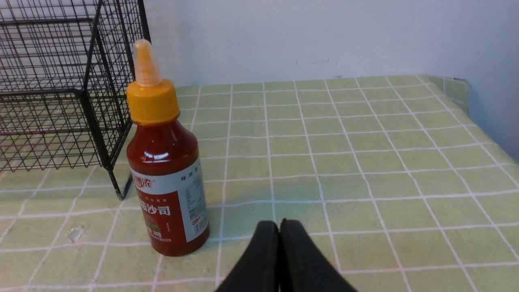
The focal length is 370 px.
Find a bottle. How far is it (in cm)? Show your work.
Location: (167, 162)
Edges: (127, 157), (196, 138)
Apparent size = sqrt((196 - 127)^2 + (157 - 138)^2) = 72 px
Actual size ≈ 5.1 cm
Depth = focal length * actual size / apparent size = 370 * 5.1 / 72 = 26.2 cm
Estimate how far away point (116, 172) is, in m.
0.39
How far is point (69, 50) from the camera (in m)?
0.54
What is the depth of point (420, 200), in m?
0.35
